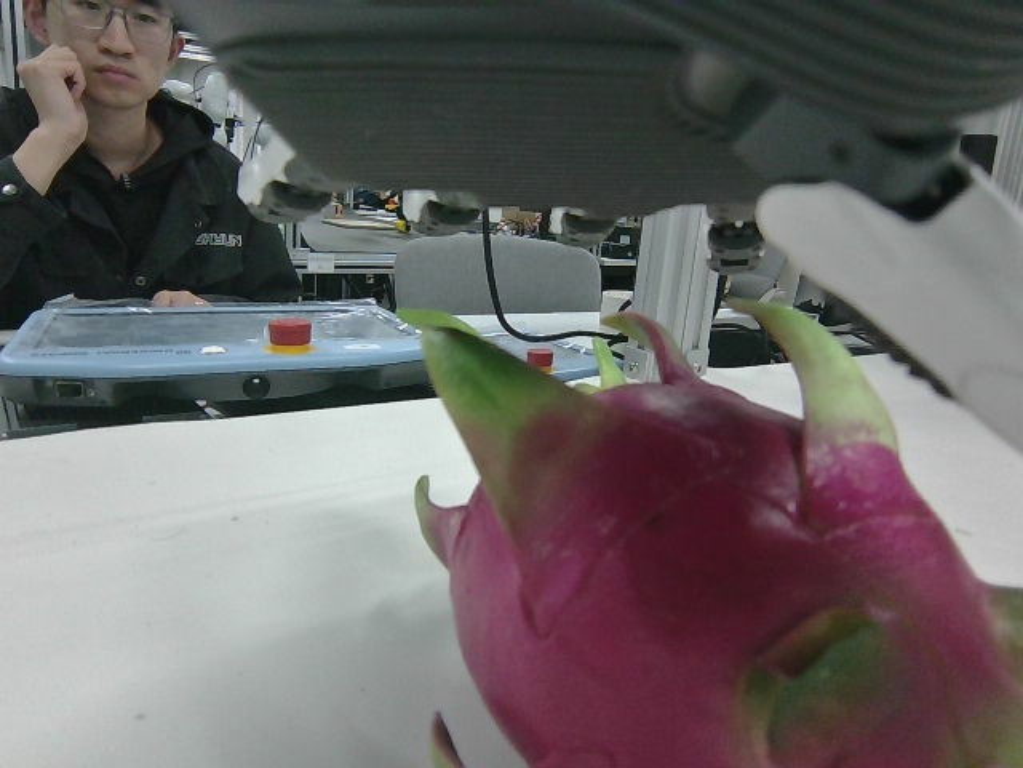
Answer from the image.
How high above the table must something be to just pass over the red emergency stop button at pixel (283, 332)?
Its top is 3.8 centimeters up.
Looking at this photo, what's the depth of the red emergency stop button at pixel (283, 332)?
50.2 centimeters.
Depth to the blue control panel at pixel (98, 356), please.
46.4 centimeters, roughly.
